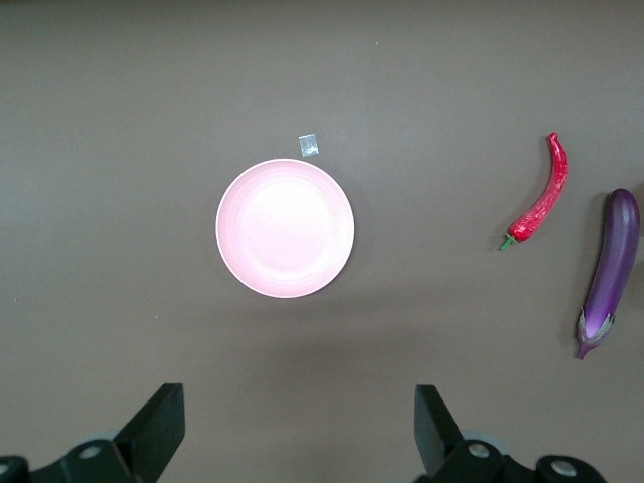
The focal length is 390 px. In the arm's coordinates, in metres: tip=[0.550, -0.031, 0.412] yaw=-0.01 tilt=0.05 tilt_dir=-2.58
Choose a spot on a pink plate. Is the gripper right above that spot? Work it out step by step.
Pink plate: at (285, 216)
Where the gripper would land: (330, 256)
Offset right in the picture ≈ -0.064 m
Offset up in the picture ≈ 0.058 m
Picture right, in the arm's axes = (cos(yaw), sin(yaw)) = (cos(-0.01), sin(-0.01)) = (1.000, -0.010)
Picture up, in the arm's axes = (-sin(yaw), cos(yaw)) = (0.010, 1.000)
Move = offset right × picture right + offset up × picture up = -0.064 × (1.000, -0.010) + 0.058 × (0.010, 1.000) = (-0.063, 0.059) m
Target = tip + move = (0.550, -0.031) + (-0.063, 0.059) = (0.487, 0.028) m
Distance to move = √((-0.063)² + 0.059²) = 0.086 m
Lined up (within 0.02 m)? 0.086 ≥ 0.02, so no
